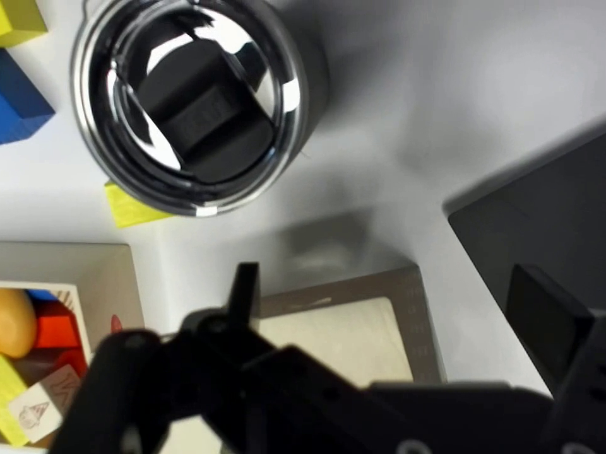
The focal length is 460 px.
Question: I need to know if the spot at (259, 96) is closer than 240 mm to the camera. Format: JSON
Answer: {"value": true}

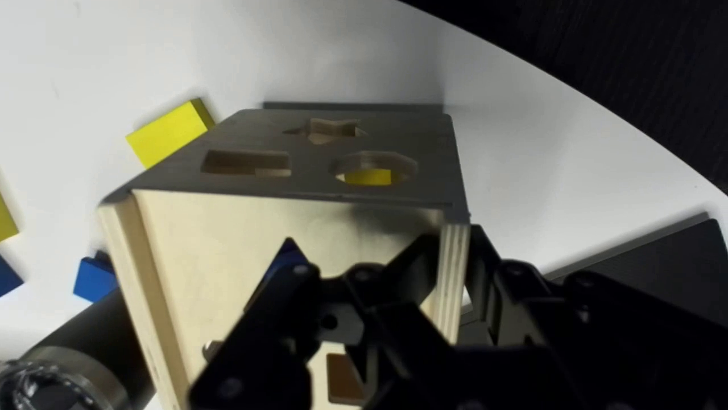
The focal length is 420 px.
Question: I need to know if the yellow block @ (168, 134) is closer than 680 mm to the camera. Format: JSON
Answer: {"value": true}

